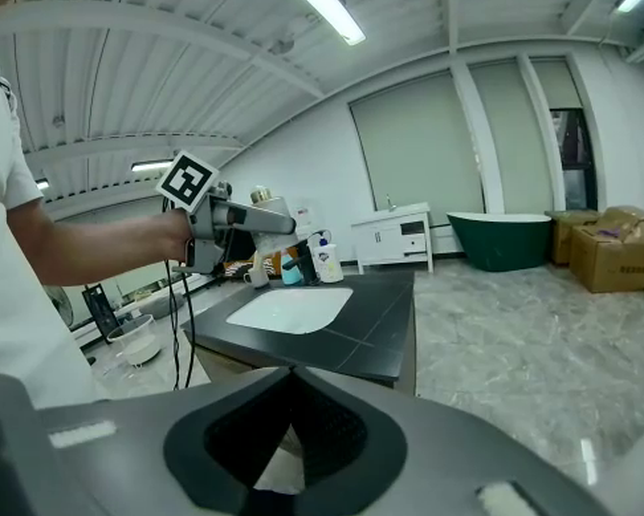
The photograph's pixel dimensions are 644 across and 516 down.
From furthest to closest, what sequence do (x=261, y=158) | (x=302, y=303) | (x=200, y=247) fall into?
(x=261, y=158) → (x=302, y=303) → (x=200, y=247)

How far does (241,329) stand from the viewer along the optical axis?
0.55 m

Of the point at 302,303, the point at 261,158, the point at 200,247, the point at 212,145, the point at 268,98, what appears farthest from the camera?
the point at 261,158

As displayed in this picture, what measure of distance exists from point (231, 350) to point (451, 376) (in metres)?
1.19

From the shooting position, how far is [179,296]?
329.7cm

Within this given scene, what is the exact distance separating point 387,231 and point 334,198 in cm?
117.2

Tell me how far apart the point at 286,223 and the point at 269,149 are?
154.81 inches

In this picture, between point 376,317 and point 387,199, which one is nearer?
point 376,317

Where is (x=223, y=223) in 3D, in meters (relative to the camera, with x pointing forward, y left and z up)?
(0.239, 0.127, 0.047)

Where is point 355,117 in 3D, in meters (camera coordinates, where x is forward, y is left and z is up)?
(2.768, -0.560, 2.145)

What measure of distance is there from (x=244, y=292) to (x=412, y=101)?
3235 mm

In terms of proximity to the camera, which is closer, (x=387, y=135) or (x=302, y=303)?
(x=302, y=303)

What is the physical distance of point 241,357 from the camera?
482mm

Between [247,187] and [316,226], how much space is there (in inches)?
71.13

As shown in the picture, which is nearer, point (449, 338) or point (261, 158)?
point (449, 338)

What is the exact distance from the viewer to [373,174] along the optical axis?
2929 mm

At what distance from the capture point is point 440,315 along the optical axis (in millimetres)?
1541

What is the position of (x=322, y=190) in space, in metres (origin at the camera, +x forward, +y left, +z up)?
(3.311, -0.024, 1.137)

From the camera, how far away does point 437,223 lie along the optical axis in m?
2.73

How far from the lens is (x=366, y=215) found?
10.258 ft

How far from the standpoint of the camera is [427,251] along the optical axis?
2.35 meters

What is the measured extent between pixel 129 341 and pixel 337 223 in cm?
333.5

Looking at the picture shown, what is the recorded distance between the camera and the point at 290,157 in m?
3.37
